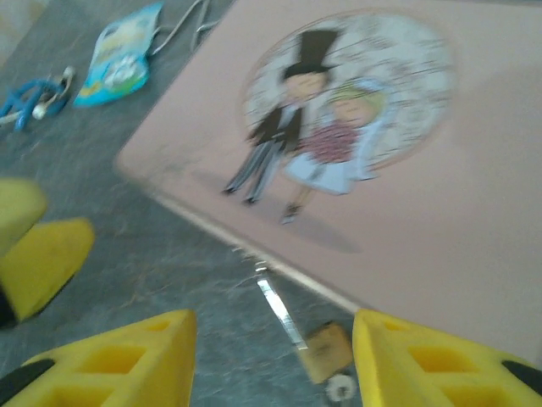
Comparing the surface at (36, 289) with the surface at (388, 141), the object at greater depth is the surface at (36, 289).
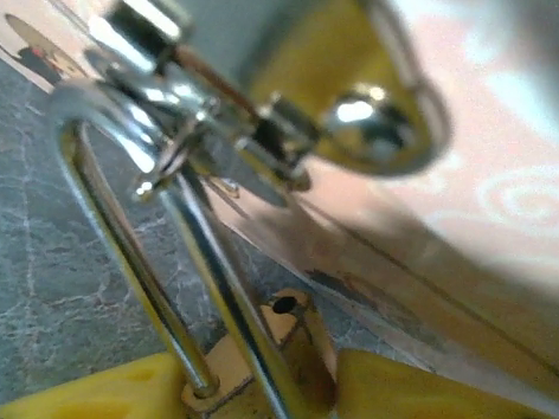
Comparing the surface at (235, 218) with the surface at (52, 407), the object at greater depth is the surface at (235, 218).
